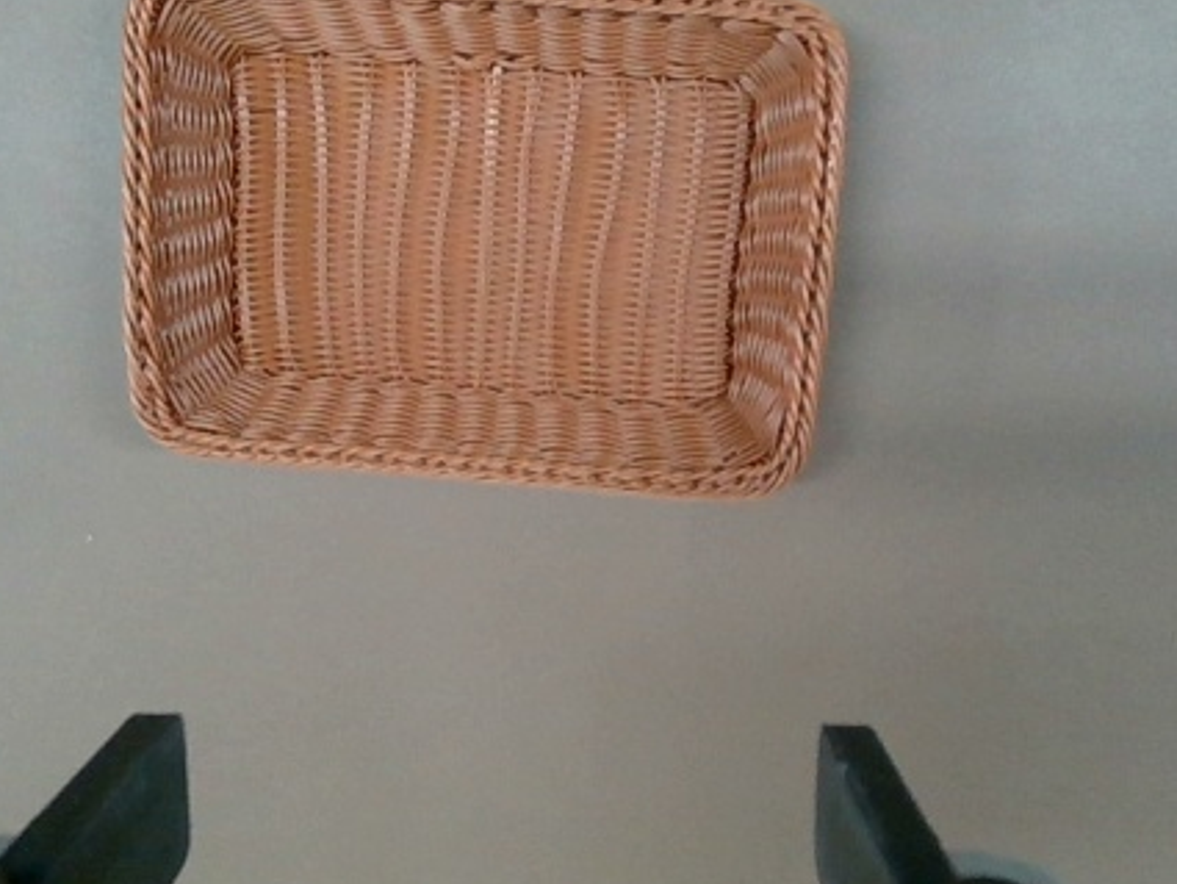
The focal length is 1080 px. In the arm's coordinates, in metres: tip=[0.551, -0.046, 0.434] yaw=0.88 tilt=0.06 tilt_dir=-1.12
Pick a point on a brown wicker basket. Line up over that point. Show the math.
Brown wicker basket: pixel (466, 220)
Going straight down, the gripper lands at: (573, 376)
Offset right in the image ~ -0.056 m
Offset up in the image ~ 0.086 m
Image right, in the arm's axes = (cos(yaw), sin(yaw)) = (cos(0.88), sin(0.88)) = (0.637, 0.771)
Image up, in the arm's axes = (-sin(yaw), cos(yaw)) = (-0.771, 0.637)
Move = offset right * image right + offset up * image up = -0.056 * (0.637, 0.771) + 0.086 * (-0.771, 0.637) = (-0.102, 0.012) m
Target = tip + move = (0.551, -0.046) + (-0.102, 0.012) = (0.449, -0.034) m
Length of the move = sqrt((-0.102)**2 + 0.012**2) = 0.103 m
Already lined up (within 0.02 m)? 0.103 >= 0.02, so no
